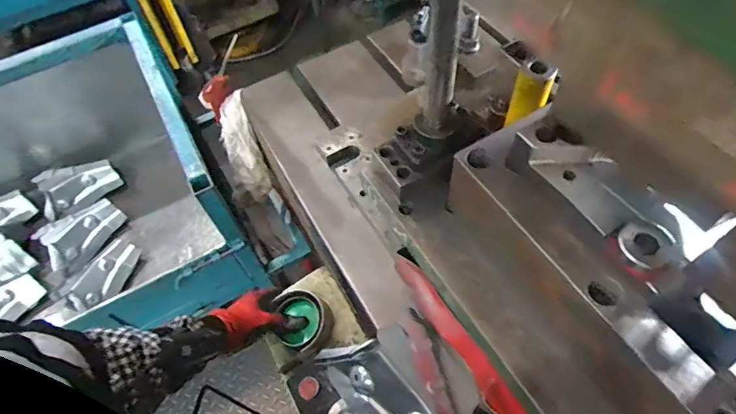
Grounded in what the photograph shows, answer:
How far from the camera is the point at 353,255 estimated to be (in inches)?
29.03

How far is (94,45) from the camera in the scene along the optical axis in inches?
45.16

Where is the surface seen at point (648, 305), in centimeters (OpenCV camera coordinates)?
(23.9, 8.4, 38.7)

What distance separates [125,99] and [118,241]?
0.44m

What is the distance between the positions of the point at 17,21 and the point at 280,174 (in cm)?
197.7

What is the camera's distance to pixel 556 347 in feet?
1.56

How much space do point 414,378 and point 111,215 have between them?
1053 millimetres

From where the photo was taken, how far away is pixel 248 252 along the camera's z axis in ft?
3.51

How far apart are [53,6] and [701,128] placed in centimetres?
254.5

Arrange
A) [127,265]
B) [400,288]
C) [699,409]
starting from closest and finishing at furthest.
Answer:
[699,409] < [400,288] < [127,265]

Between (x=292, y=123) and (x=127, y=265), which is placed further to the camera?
(x=127, y=265)

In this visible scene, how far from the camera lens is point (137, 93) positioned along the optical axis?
1361mm

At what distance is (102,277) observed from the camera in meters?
1.15

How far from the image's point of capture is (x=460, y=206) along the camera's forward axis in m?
0.56

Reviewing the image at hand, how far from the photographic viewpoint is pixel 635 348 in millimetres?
389

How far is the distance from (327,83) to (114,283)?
0.78 m

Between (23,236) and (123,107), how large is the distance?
45.4 centimetres

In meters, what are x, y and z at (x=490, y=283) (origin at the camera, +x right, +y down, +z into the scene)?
(0.141, 0.087, 0.522)

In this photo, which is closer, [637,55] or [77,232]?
[637,55]

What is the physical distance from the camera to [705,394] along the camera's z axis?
360 millimetres

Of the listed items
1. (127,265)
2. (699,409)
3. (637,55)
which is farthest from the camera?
(127,265)

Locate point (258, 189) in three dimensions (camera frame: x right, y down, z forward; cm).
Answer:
(-24.8, -4.0, 102.2)

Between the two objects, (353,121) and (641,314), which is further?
(353,121)
